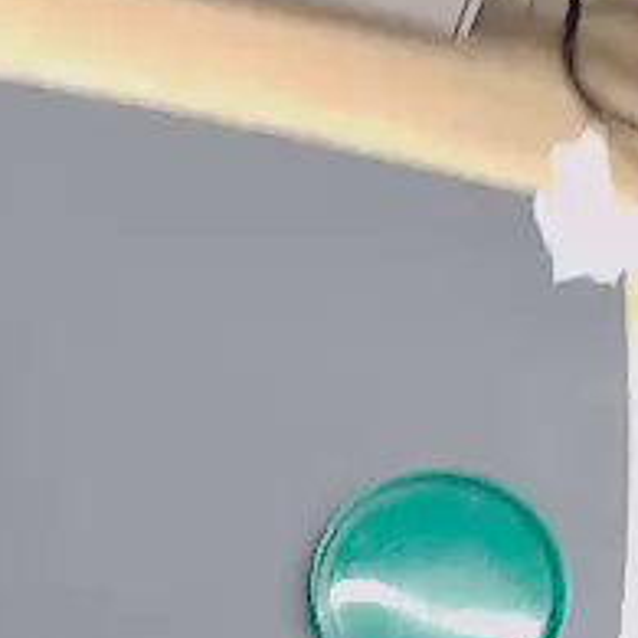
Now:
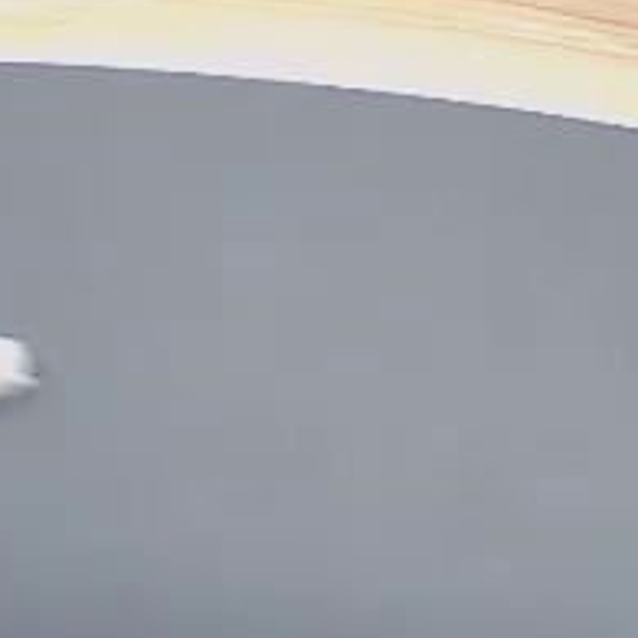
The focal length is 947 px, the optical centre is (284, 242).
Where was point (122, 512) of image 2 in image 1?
out of view
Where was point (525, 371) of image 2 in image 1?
[204, 249]
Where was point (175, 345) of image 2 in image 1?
out of view
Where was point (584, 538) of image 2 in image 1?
[237, 356]
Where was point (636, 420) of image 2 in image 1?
[283, 290]
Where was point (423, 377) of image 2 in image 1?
[135, 242]
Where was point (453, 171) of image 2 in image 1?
[176, 142]
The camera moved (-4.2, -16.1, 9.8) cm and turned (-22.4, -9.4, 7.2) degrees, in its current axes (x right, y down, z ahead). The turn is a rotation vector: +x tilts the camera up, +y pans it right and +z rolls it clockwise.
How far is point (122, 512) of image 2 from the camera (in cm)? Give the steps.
Match in image 1: out of view, so can't triangulate
Estimated depth ≈ 21.9 cm
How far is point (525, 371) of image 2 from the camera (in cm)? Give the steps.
Match in image 1: (204, 249)
Lens distortion: too large to triangulate
Estimated depth ≈ 22.3 cm
